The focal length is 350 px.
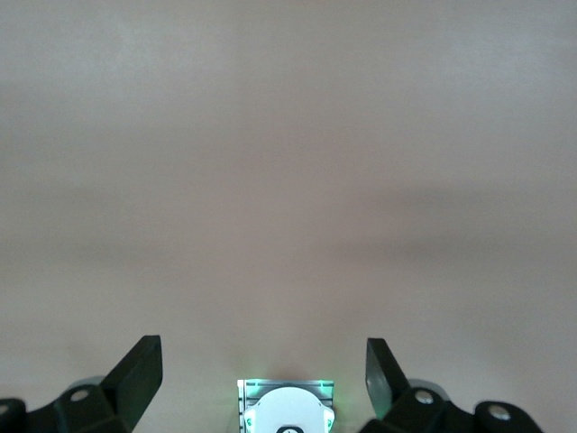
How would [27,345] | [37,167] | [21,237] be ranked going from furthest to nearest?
[27,345] → [21,237] → [37,167]

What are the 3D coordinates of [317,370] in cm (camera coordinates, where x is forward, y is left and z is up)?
(70.3, -5.5, -30.8)

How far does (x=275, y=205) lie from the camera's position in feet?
1.934

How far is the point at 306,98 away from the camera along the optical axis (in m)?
0.536

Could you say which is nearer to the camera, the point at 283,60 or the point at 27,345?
the point at 283,60

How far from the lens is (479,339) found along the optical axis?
68.2 centimetres

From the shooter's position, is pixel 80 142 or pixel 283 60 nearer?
pixel 283 60

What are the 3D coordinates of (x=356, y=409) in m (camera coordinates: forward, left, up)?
(0.737, -0.140, -0.406)

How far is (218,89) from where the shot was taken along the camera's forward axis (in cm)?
53.0

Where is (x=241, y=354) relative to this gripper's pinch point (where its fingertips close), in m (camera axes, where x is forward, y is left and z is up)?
(0.524, 0.087, -0.209)

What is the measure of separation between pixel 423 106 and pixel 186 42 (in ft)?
1.218

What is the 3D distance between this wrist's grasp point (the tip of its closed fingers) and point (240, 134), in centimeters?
43.8

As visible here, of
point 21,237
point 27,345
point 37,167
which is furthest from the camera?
point 27,345

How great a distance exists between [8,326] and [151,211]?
0.378 metres

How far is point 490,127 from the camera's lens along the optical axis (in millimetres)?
552

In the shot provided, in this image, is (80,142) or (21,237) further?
(21,237)

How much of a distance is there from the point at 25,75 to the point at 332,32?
463 mm

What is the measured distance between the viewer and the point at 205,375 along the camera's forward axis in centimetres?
70.3

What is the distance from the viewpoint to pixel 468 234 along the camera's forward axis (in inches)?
24.05

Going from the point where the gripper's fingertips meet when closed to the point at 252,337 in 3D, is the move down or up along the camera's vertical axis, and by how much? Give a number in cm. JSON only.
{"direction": "down", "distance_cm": 17.3}

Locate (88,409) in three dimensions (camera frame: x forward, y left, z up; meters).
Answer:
(0.100, 0.058, -0.055)

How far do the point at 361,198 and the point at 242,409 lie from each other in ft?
1.679

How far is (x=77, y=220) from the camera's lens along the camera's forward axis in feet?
1.950

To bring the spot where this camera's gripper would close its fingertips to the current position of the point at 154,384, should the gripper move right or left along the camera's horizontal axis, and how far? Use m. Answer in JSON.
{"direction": "left", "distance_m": 0.045}

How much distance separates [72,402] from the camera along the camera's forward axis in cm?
10.1

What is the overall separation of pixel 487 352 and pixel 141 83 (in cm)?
79.8

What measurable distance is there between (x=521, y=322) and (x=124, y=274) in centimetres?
75.6
